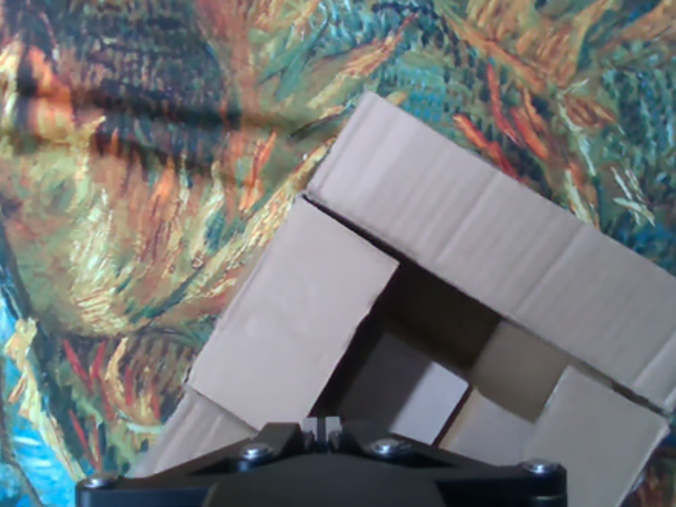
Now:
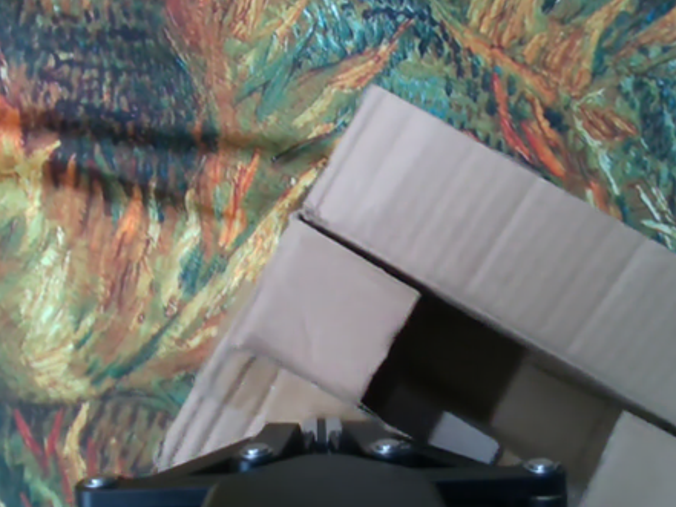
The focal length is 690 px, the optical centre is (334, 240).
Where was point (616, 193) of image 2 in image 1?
[593, 174]
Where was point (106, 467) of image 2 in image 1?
[141, 392]
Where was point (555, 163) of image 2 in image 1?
[539, 145]
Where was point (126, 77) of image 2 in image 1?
[162, 60]
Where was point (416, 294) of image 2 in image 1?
[396, 264]
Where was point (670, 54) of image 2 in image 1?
[651, 49]
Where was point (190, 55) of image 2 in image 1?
[218, 43]
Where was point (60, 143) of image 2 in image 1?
[105, 118]
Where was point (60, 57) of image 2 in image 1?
[105, 42]
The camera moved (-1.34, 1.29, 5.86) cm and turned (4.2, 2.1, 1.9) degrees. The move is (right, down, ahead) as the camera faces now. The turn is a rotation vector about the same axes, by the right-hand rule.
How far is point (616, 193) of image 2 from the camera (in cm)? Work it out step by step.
Match in image 1: (593, 174)
Lens distortion: small
With the camera's turn undone = (593, 174) rotated by (-4.2, -2.1, -1.9) degrees = (562, 217)
Shift in x = 562 - 616 = -54 px
Pixels from centre = 562 - 334 = 228 px
Depth = (focal length × move right - pixels from centre × move ahead) / shift = (690 × (-1.34) - 228 × 5.86) / (-54) = (-924.6 - 1336.08) / (-54) = -2260.68 / (-54) = 41.9 cm
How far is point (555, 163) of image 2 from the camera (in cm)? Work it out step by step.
Match in image 1: (539, 145)
Lens distortion: small
With the camera's turn undone = (539, 145) rotated by (-4.2, -2.1, -1.9) degrees = (508, 191)
Shift in x = 508 - 555 = -47 px
Pixels from centre = 508 - 334 = 174 px
Depth = (focal length × move right - pixels from centre × move ahead) / shift = (690 × (-1.34) - 174 × 5.86) / (-47) = (-924.6 - 1019.64) / (-47) = -1944.24 / (-47) = 41.4 cm
